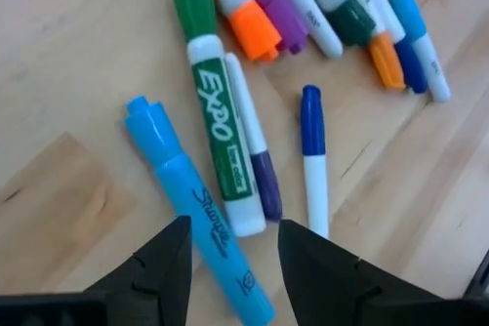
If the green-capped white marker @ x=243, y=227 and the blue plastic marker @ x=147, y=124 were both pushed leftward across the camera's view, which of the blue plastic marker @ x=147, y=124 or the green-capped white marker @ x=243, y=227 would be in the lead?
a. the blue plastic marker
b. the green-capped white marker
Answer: a
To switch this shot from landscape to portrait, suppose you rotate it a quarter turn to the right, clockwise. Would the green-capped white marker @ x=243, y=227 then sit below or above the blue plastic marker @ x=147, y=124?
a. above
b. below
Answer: b
